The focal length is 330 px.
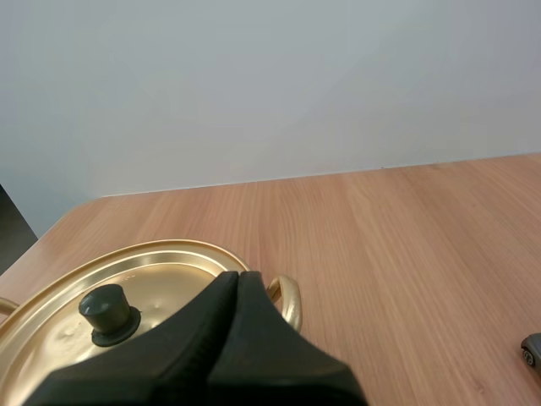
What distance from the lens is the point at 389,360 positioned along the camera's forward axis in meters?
0.233

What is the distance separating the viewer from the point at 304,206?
0.425 m

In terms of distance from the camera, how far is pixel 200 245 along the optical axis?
0.252 metres

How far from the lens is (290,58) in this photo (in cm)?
41.2

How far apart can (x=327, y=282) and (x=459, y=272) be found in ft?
0.391

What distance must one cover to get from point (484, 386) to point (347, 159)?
0.331 m

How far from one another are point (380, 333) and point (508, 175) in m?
0.318

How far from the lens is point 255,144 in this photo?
18.66 inches

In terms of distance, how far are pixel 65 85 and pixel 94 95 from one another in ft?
0.121

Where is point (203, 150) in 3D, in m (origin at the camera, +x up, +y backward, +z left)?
(0.075, -0.481, 0.107)

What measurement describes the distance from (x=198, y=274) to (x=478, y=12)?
0.426 meters

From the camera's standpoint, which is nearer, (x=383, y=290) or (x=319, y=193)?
(x=383, y=290)

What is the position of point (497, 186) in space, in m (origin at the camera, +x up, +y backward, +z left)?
(0.020, -0.409, -0.278)

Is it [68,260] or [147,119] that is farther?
[147,119]

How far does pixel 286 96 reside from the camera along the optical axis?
1.434 feet

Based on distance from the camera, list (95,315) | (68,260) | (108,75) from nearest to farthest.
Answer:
(95,315) < (68,260) < (108,75)

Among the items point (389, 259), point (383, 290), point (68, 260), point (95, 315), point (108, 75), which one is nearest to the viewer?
point (95, 315)

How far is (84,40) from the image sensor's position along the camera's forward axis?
0.402 metres

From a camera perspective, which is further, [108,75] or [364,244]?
[108,75]

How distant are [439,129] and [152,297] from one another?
42.6 cm

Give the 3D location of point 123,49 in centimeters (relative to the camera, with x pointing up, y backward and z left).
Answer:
(19.1, -40.8, 19.1)

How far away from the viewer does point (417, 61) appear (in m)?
0.411

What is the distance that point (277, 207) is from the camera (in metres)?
0.431
